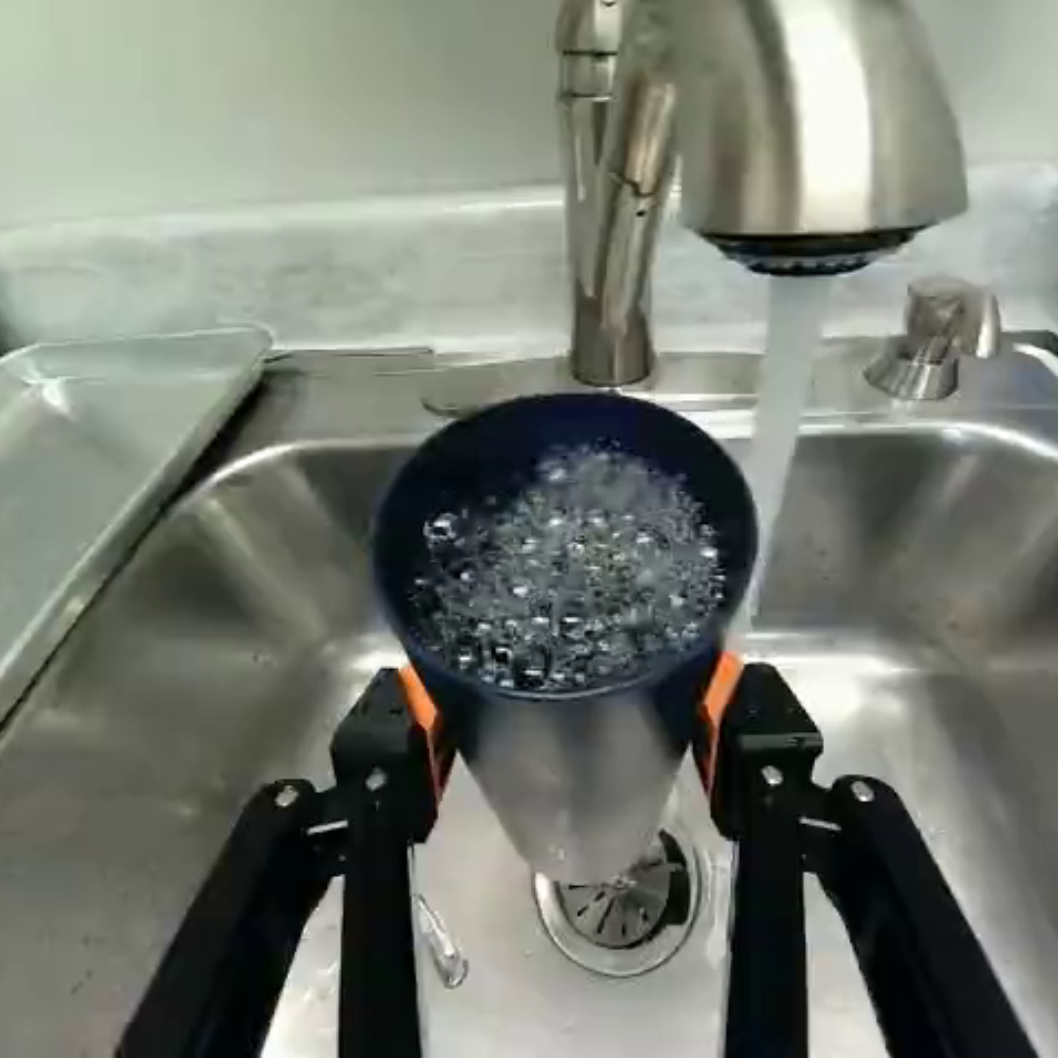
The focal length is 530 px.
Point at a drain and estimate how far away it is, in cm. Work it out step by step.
Location: (620, 926)
Opposite edges: (550, 938), (700, 884)
Span in pixels = √((700 - 550)² + (938 - 884)²) = 159 px
Actual span ≈ 10.5 cm
Depth = focal length · actual span / span in pixels = 530 · 10.5 / 159 = 35.0 cm
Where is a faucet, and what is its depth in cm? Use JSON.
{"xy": [802, 107], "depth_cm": 9.2}
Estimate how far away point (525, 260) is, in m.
0.377
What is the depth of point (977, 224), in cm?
34.6
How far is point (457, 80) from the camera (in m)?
0.324
